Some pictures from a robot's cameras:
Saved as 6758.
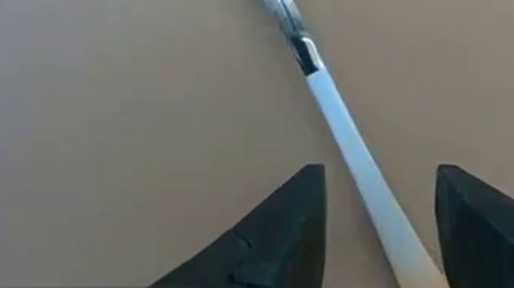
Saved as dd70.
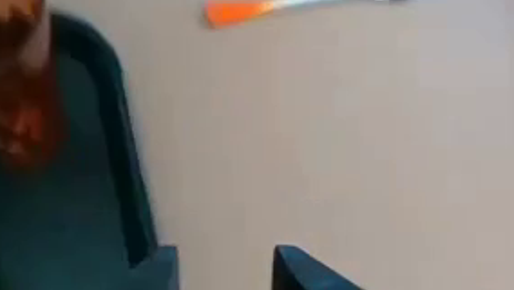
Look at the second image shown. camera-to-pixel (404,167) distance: 45.2 centimetres
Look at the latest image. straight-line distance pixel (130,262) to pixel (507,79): 32.8 centimetres
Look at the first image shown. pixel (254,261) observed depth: 6.7 centimetres
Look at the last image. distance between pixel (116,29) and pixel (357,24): 19.4 centimetres
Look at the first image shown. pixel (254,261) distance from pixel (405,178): 8.9 centimetres
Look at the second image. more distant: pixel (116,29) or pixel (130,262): pixel (116,29)
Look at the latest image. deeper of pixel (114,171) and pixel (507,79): pixel (507,79)
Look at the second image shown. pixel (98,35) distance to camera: 43.4 centimetres
